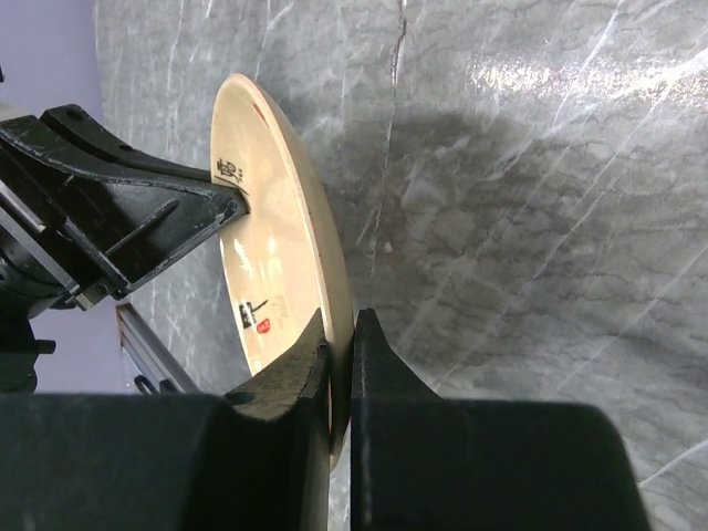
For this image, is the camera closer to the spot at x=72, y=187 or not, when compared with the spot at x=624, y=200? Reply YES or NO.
NO

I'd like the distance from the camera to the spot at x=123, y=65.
about 46.2cm

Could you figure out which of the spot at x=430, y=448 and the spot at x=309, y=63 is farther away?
the spot at x=309, y=63

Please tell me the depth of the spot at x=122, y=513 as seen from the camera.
about 2.9cm

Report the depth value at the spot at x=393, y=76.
about 19.8cm

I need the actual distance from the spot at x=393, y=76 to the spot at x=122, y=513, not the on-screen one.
about 20.0cm

